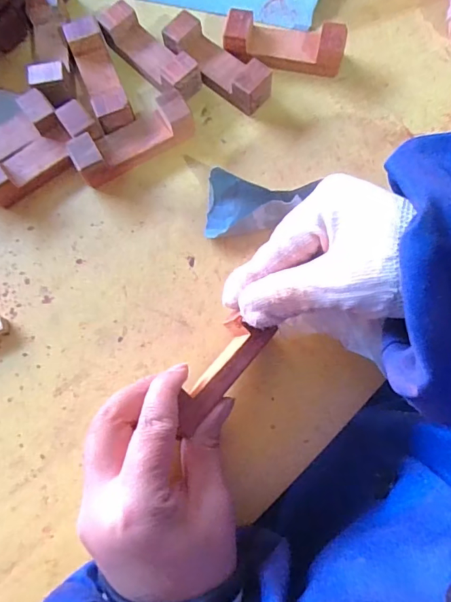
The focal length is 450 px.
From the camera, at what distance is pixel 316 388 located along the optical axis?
0.870ft

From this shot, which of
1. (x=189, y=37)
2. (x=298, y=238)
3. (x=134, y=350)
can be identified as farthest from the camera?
(x=189, y=37)

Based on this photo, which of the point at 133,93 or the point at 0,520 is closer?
the point at 0,520

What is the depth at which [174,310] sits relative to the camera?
0.271 metres

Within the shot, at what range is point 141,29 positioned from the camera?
30.7cm

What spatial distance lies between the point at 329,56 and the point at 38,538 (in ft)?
1.081

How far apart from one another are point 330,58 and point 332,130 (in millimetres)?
44

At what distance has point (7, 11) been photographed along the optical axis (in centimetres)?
30.5

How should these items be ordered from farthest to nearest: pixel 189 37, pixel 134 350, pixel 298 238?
1. pixel 189 37
2. pixel 134 350
3. pixel 298 238

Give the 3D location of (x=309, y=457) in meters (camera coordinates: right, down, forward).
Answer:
(0.048, 0.090, 0.261)

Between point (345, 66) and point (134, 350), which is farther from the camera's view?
point (345, 66)

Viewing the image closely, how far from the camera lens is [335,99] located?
30.1cm

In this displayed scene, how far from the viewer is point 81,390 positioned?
10.39 inches

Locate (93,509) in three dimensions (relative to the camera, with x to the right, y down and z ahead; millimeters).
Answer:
(-56, 88, 192)

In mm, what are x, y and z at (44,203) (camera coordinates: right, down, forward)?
(-116, -62, 291)

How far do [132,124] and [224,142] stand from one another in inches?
2.38

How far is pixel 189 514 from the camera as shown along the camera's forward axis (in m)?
0.198

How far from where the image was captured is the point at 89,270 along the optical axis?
279 millimetres

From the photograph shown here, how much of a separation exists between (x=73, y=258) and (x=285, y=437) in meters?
0.166

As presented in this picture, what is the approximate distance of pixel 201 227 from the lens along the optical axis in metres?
0.284

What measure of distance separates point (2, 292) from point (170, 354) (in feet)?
0.364

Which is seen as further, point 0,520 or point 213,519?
point 0,520

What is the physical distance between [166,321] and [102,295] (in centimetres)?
4.3
